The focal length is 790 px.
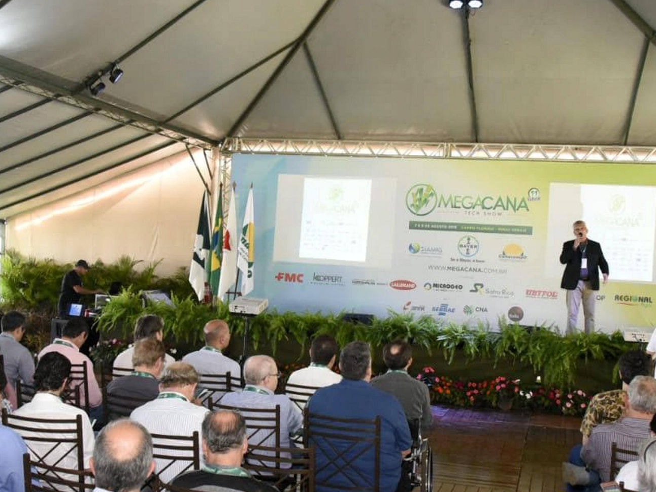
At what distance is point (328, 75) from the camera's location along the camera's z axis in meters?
11.0

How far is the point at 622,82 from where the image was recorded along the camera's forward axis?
394 inches

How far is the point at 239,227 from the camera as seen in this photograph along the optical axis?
11.7 metres

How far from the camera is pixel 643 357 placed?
4.80 m

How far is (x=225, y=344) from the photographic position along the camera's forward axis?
5558 millimetres

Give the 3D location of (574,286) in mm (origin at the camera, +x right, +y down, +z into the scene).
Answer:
(2850, 471, 9179)

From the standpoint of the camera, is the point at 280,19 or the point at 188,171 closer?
the point at 280,19

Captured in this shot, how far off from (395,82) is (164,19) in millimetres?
3420

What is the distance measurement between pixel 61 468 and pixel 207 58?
761 cm

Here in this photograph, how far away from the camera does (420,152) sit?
12.1 meters

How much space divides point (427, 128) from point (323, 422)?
826cm

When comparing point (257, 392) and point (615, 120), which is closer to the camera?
point (257, 392)

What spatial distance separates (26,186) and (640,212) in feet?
31.6

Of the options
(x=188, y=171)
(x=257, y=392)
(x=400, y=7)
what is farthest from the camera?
(x=188, y=171)

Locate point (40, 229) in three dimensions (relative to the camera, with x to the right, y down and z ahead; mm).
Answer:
(-5349, -301, 14845)

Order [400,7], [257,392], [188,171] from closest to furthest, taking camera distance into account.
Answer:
[257,392] → [400,7] → [188,171]

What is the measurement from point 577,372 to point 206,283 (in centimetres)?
525

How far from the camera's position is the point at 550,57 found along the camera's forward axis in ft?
31.7

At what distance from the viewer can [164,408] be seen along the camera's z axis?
3659mm

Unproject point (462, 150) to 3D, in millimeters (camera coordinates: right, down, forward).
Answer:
(2021, -1429, 11924)

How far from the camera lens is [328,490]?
12.9 ft

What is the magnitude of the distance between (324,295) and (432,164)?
2.54 m

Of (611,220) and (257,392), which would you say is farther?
(611,220)
